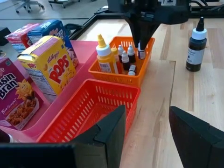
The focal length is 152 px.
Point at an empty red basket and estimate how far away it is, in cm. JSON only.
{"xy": [93, 109], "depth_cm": 30.6}
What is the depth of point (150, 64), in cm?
39.9
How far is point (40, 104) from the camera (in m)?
0.33
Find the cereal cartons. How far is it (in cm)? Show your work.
Position in the image: (46, 65)
Edge pixels: (33, 80), (68, 53)
Size in pixels = sqrt((68 - 33)^2 + (80 - 53)^2) = 44 px
Physical size ≈ 8.1 cm
Depth = focal length * physical size / size in pixels = 152 * 8.1 / 44 = 28.0 cm
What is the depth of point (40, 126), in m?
0.22
